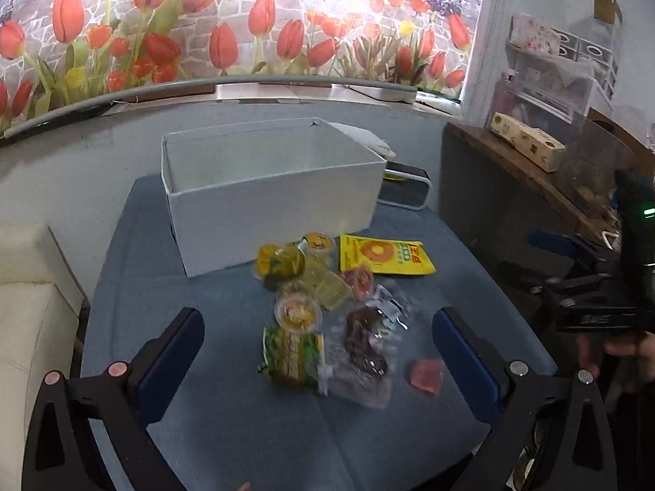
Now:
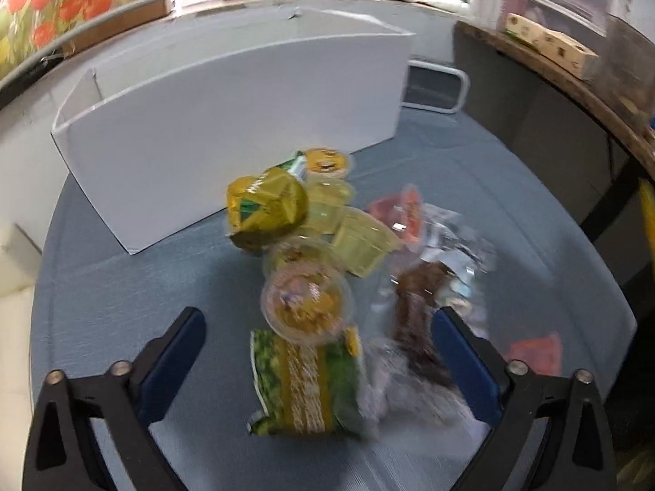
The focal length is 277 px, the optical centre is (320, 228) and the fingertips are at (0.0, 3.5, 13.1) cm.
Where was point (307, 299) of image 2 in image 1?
[298, 312]
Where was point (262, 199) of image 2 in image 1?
[282, 259]
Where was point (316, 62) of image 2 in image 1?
[321, 183]
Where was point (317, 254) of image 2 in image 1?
[306, 292]
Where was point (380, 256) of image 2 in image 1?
[341, 299]
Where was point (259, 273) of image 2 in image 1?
[273, 297]
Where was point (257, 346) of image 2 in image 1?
[267, 333]
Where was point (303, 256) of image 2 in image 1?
[298, 291]
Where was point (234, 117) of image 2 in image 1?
[270, 210]
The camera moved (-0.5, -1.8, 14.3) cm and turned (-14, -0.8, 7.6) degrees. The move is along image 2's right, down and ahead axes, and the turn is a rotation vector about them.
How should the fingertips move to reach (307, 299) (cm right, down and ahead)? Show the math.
In image 1: (298, 312)
Lens distortion: small
Corrected for the turn = (298, 312) rotated by (14, 0.8, -7.6) degrees = (309, 244)
Disparity in y = 244 − 299 = -55 px
Pixels from centre = 244 − 228 = 16 px
Depth = (focal length × move down − pixels from centre × move ahead) / disparity = (277 × (-1.8) − 16 × 14.3) / (-55) = (-498.6 − 228.8) / (-55) = -727.4 / (-55) = 13.2 cm
Right of the camera = (x − centre x) × depth / focal length = (307 − 320) × 13.2 / 277 = -0.6 cm
Down from the camera = (y − centre y) × depth / focal length = (299 − 228) × 13.2 / 277 = 3.4 cm
Offset = (right, down, depth) − fingertips = (-0.6, 3.4, 13.2) − (0.0, 3.5, 13.1) = (-0.6, -0.1, 0.1) cm
Is that point where the fingertips would close? yes
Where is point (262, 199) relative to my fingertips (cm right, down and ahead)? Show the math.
In image 1: (282, 259)
Lens distortion: small
Corrected for the turn = (282, 259) rotated by (14, 0.8, -7.6) degrees = (286, 196)
Disparity in x = 286 − 262 = 24 px
Pixels from centre = 286 − 320 = -34 px
Depth = (focal length × move right − pixels from centre × move ahead) / disparity = (277 × (-0.5) − (-34) × 14.3) / 24 = (-138.5 − (-486.2)) / 24 = 347.7 / 24 = 14.5 cm
Right of the camera = (x − centre x) × depth / focal length = (262 − 320) × 14.5 / 277 = -3.0 cm
Down from the camera = (y − centre y) × depth / focal length = (199 − 228) × 14.5 / 277 = -1.5 cm
Offset = (right, down, depth) − fingertips = (-3.0, -1.5, 14.5) − (0.0, 3.5, 13.1) = (-3.0, -5.0, 1.4) cm
Is that point where the fingertips would close? no
